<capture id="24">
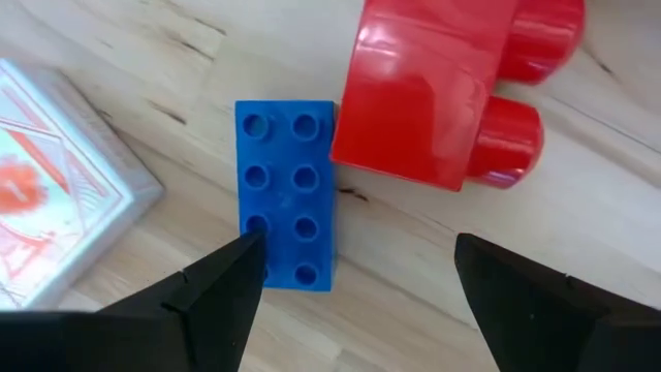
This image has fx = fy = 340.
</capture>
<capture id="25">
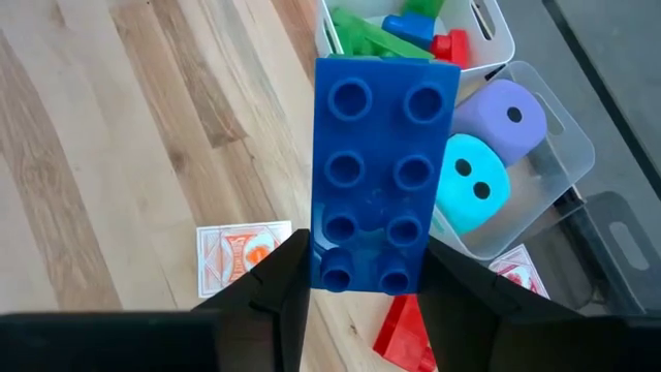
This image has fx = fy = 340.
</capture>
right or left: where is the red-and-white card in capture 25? right
